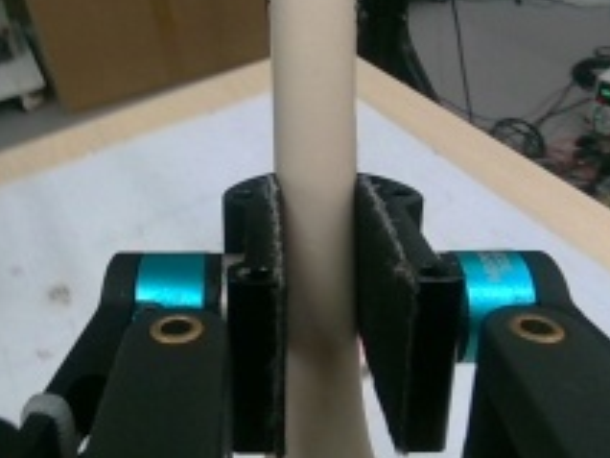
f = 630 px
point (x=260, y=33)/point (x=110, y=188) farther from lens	point (x=260, y=33)
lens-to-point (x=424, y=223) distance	49.2cm
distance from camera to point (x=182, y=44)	196.0cm
